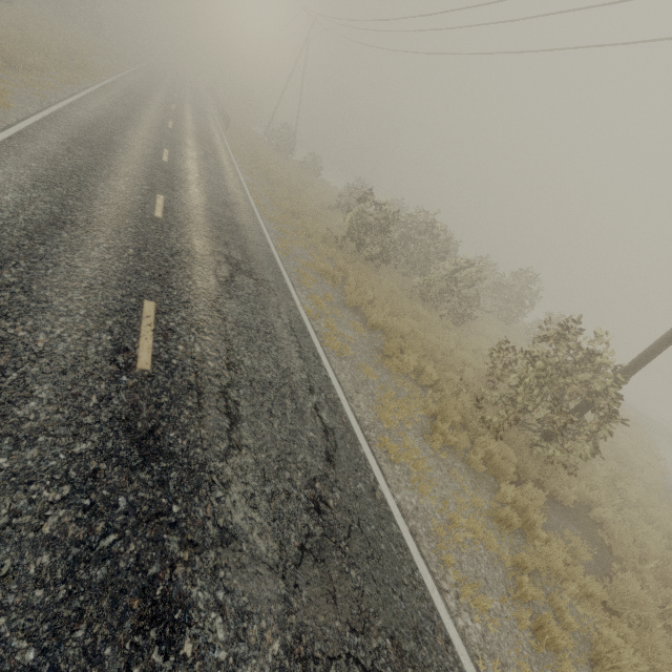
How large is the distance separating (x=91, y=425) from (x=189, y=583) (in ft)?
6.74

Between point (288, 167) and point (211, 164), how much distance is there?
13109 mm

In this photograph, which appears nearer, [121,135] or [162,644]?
[162,644]

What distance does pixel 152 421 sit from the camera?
427 cm

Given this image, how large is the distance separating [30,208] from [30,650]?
291 inches

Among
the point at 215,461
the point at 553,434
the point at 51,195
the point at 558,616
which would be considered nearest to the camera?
the point at 215,461

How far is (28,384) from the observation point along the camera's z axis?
12.8 ft

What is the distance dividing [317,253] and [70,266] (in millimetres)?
9716

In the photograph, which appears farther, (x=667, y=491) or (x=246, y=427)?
(x=667, y=491)

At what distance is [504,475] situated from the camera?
790cm

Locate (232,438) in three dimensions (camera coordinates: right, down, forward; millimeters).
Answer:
(-1440, 1426, 4680)

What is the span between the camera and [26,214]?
6.39 m

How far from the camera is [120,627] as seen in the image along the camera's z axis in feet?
8.94

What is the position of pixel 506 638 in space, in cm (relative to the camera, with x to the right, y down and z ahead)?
(236, 419, 464)

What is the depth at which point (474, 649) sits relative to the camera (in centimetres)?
427

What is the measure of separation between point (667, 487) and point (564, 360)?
33.9 feet

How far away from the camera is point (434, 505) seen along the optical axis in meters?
5.96

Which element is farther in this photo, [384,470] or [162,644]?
[384,470]

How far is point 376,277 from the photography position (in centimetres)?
1536

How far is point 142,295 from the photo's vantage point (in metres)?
6.11

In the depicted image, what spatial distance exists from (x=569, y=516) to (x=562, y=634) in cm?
446

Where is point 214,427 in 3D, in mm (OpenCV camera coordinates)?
(-1685, 1276, 4668)

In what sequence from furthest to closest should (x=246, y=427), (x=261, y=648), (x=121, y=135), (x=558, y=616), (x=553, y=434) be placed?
1. (x=121, y=135)
2. (x=553, y=434)
3. (x=558, y=616)
4. (x=246, y=427)
5. (x=261, y=648)
